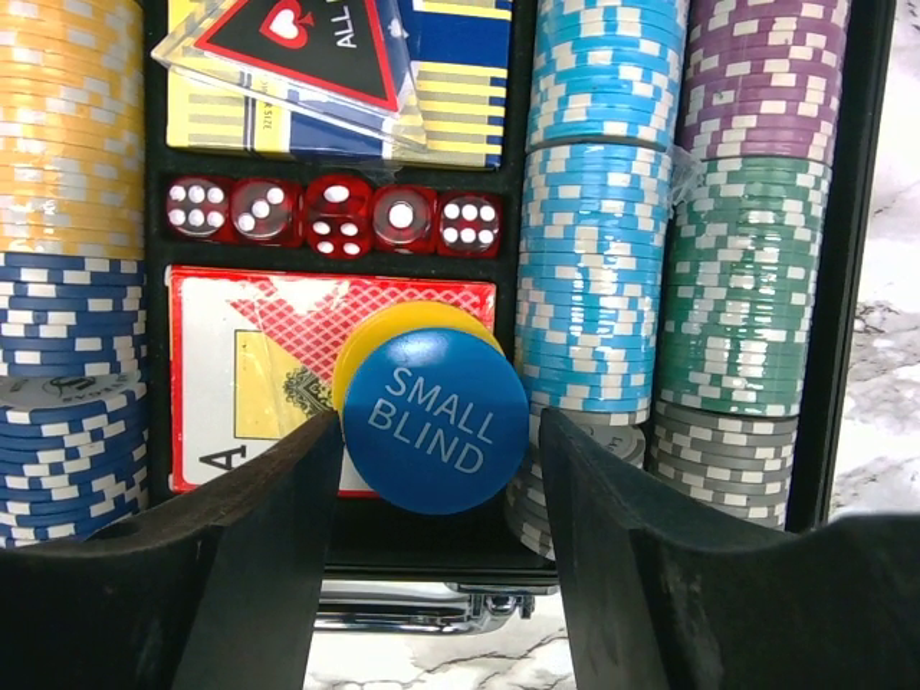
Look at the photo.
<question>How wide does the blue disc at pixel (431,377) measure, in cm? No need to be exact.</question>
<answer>5 centimetres</answer>
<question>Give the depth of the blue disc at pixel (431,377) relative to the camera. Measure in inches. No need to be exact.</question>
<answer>5 inches</answer>
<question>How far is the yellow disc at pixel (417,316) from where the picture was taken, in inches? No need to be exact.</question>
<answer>6 inches</answer>
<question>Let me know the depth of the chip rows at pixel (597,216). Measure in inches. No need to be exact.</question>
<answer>6 inches</answer>
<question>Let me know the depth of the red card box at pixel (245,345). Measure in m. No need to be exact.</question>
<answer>0.16 metres</answer>
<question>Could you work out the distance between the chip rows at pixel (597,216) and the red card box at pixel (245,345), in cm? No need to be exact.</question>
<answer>10 centimetres</answer>
